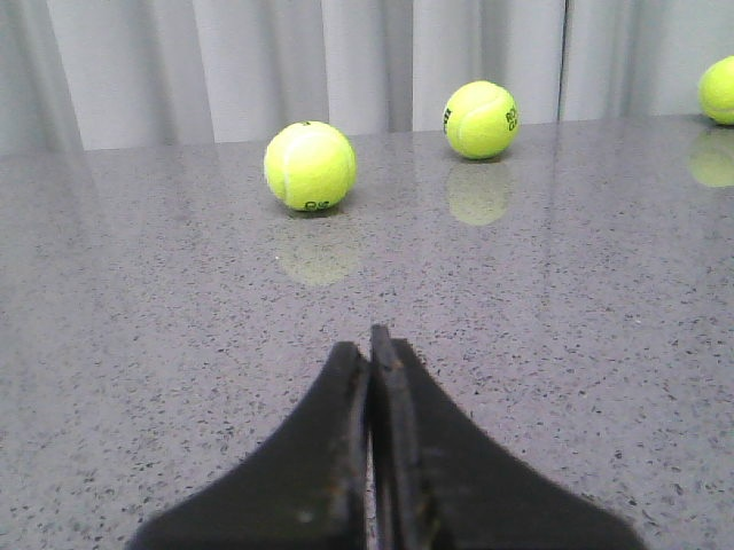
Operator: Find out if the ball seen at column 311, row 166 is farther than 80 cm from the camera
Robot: No
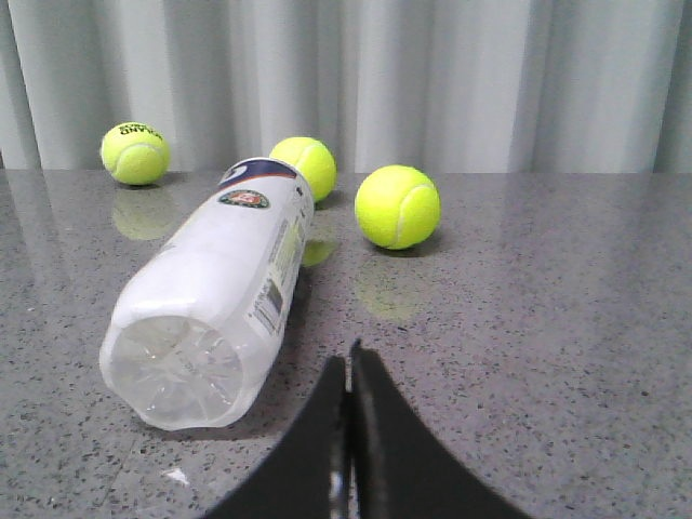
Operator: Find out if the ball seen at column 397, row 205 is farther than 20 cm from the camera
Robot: Yes
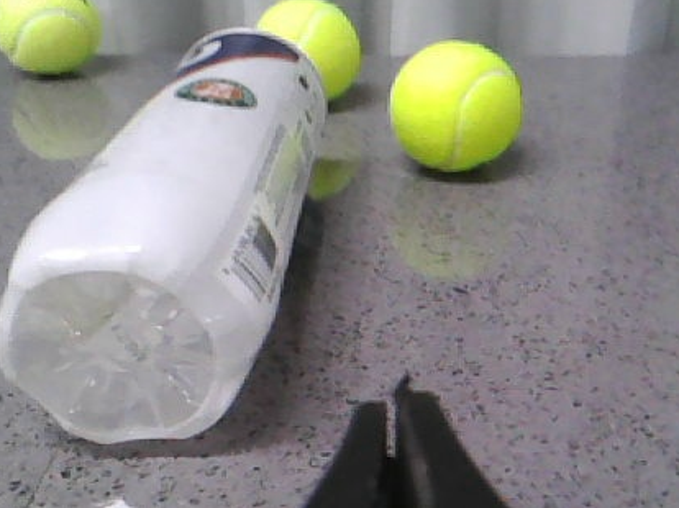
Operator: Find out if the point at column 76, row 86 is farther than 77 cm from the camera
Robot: No
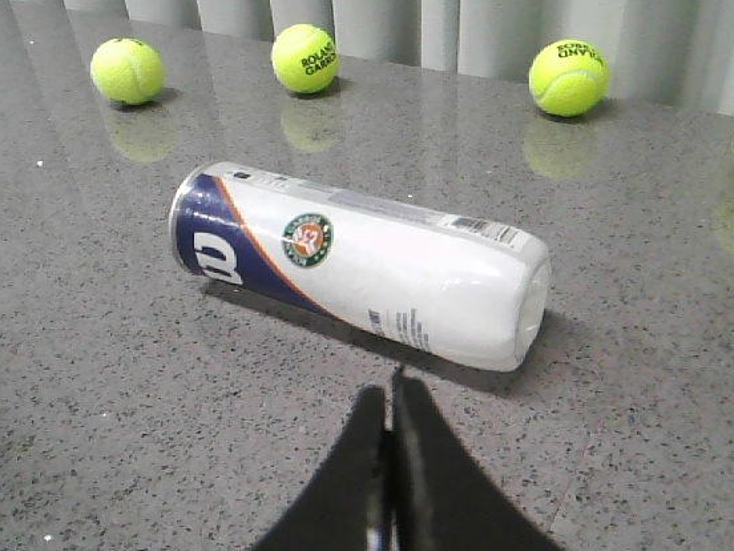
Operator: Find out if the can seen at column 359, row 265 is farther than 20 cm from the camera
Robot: Yes
